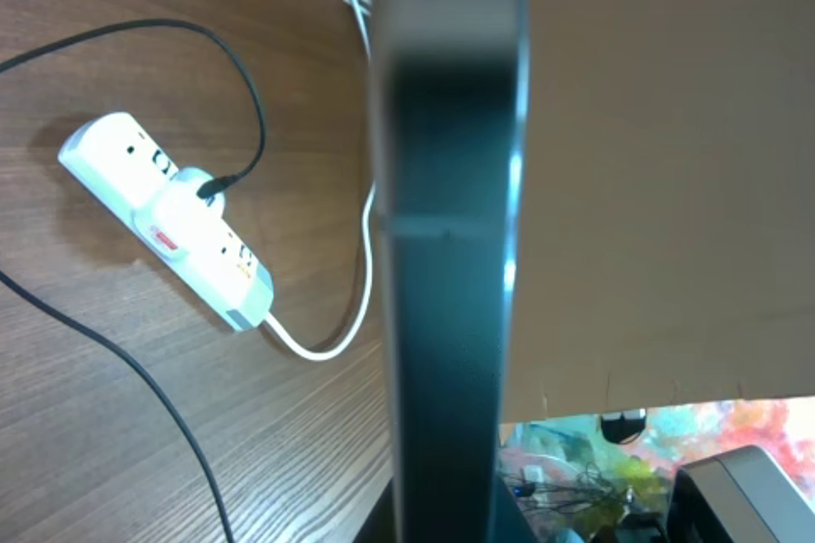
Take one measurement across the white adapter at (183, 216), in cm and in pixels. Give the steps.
Physical span: about 20.3 cm
Edge pixels: (88, 124), (270, 299)
Span in pixels = sqrt((270 - 88)^2 + (299 - 124)^2) = 252 px
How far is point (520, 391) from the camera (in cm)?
102.0
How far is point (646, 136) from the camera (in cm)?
83.1
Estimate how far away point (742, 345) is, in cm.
86.5
